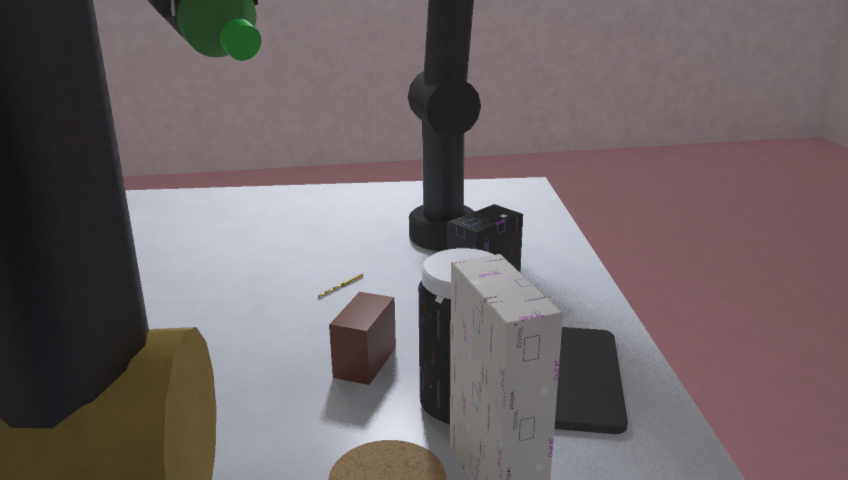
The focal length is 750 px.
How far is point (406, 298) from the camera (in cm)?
83.4
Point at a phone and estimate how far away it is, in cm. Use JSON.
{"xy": [589, 383], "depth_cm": 66.9}
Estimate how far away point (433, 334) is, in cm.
59.7
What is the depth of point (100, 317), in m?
0.304
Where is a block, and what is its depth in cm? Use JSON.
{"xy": [362, 337], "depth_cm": 66.5}
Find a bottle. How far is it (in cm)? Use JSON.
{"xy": [217, 27], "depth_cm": 60.1}
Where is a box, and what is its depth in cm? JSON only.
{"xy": [502, 371], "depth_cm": 47.5}
